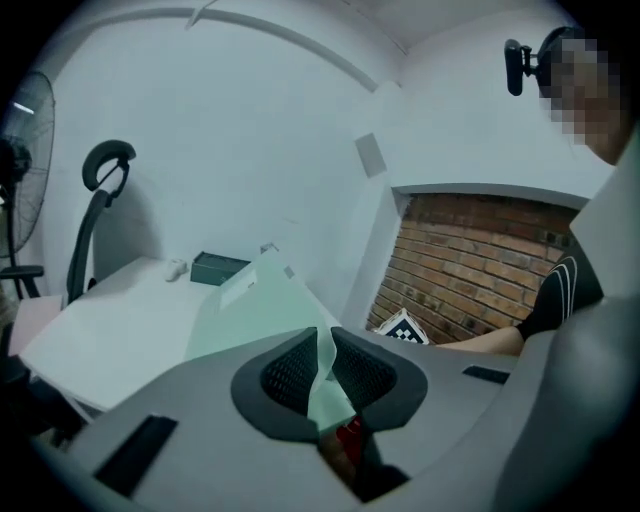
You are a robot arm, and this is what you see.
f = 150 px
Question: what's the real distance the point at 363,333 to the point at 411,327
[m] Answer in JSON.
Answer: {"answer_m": 0.169}

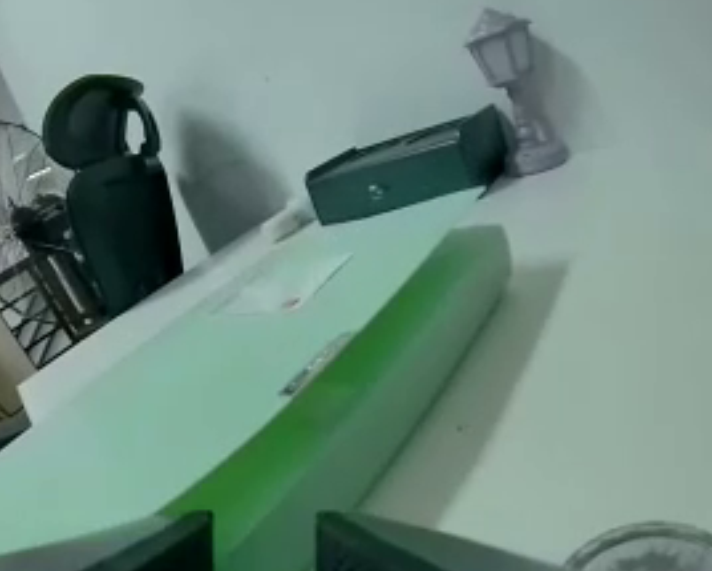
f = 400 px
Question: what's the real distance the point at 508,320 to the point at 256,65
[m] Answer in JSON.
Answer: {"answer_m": 0.654}

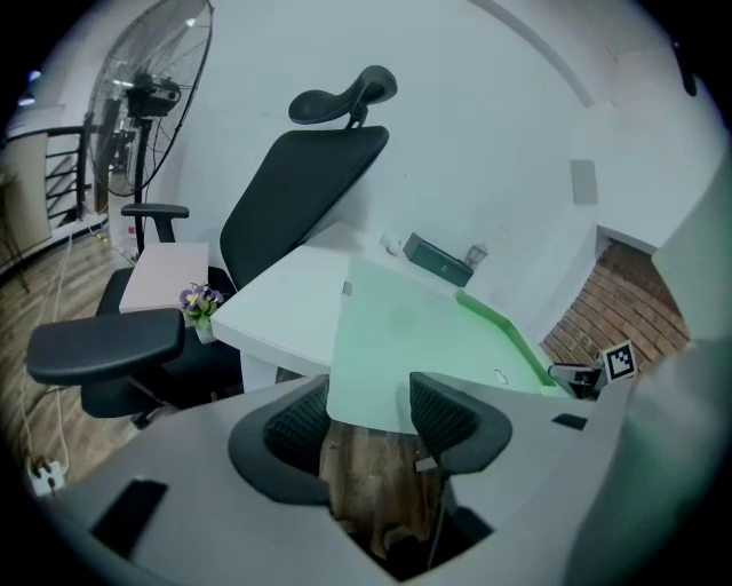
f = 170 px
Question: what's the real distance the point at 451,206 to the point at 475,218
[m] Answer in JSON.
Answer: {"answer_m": 0.118}

